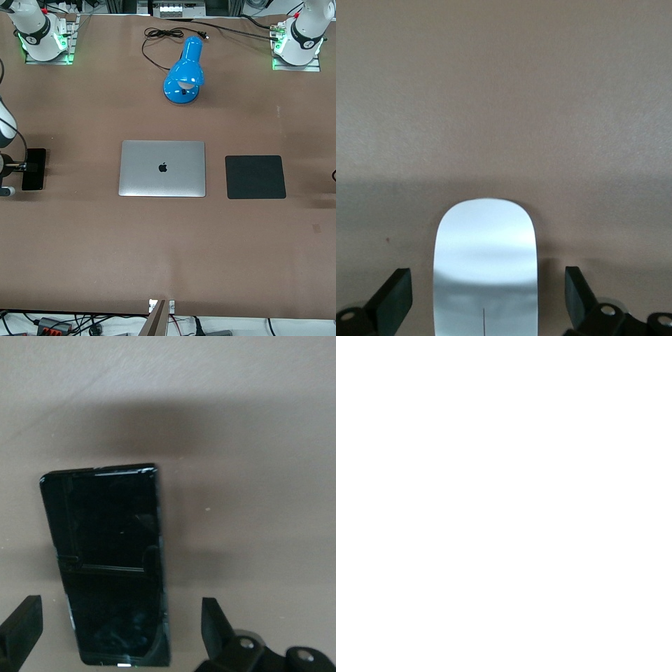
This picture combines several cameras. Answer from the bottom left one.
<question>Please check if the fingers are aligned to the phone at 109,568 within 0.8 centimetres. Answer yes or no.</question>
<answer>no</answer>
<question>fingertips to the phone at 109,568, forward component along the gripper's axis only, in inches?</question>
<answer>I'd say 0.7 inches.</answer>
